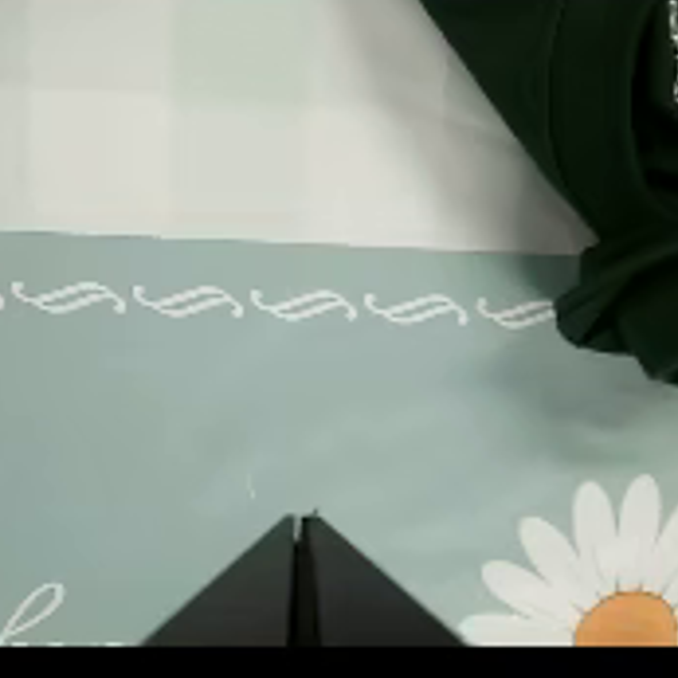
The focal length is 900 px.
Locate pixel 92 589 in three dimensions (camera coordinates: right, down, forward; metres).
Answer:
(-0.084, 0.086, 0.300)

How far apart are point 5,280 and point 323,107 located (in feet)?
0.371

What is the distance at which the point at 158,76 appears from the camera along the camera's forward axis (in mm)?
274

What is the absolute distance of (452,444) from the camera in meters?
0.311

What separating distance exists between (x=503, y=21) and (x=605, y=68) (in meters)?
0.033

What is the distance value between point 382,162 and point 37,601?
18.6cm

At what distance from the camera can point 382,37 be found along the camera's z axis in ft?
0.929

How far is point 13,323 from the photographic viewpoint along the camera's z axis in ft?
0.918

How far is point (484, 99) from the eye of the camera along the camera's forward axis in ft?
0.959

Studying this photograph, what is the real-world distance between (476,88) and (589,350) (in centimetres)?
9.6

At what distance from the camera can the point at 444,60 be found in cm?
28.8

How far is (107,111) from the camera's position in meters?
0.274

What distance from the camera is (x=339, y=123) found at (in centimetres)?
28.6

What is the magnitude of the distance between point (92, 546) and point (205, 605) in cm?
16.8

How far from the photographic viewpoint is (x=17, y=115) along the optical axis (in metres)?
0.269

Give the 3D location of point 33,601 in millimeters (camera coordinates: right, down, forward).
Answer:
(-103, 89, 297)

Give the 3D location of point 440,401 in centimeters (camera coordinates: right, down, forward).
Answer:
(3.5, 2.1, 30.8)

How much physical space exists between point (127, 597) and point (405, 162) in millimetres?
173
